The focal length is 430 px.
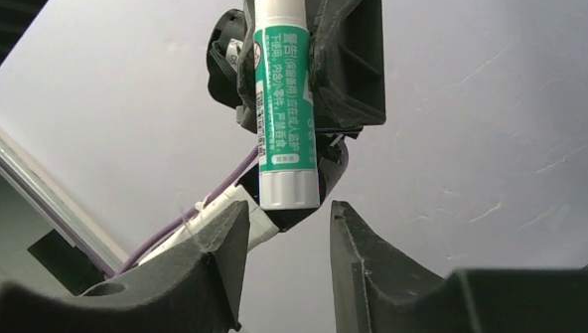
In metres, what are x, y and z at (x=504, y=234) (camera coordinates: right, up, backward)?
(0.345, -0.111, -0.695)

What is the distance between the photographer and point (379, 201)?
72.7 centimetres

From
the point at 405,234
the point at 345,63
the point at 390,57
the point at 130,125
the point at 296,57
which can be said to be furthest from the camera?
the point at 130,125

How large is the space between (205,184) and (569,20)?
648mm

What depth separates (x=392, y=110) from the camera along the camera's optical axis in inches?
27.36

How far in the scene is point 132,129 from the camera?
801 millimetres

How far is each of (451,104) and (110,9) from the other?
610 mm

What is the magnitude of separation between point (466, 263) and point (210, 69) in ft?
1.902

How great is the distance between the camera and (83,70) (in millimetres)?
799

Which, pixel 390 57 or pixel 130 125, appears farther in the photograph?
pixel 130 125

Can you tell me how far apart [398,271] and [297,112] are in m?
0.070

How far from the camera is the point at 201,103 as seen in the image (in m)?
0.765

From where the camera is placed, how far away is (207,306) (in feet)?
0.305

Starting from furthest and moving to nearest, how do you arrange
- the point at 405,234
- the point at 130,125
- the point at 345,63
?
the point at 130,125, the point at 405,234, the point at 345,63

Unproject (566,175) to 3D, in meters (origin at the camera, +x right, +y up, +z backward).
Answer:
(0.430, -0.014, -0.659)

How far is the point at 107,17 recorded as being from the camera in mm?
770

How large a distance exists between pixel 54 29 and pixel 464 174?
772 millimetres

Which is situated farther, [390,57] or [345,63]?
[390,57]

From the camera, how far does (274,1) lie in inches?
5.59

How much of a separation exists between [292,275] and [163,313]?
74.3 cm

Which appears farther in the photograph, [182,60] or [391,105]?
[182,60]

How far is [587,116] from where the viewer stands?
0.637m

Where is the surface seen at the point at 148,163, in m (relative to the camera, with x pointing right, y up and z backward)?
(-0.269, 0.006, -0.807)
